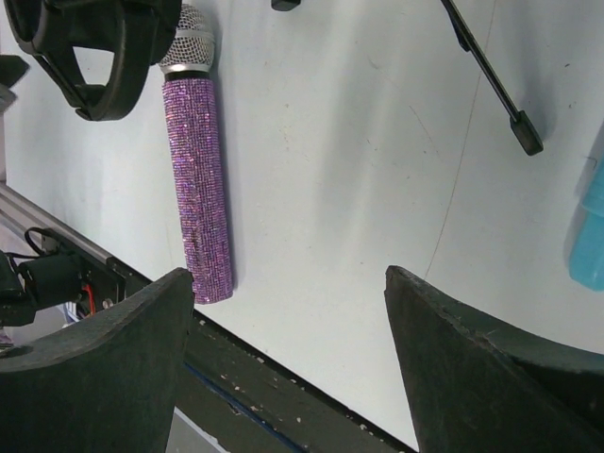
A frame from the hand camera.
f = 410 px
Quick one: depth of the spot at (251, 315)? around 35.6 centimetres
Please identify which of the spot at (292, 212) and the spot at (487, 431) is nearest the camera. the spot at (487, 431)
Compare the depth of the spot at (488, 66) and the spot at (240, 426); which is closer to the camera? the spot at (488, 66)
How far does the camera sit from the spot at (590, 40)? around 19.5 centimetres
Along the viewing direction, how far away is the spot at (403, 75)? around 24.8 centimetres
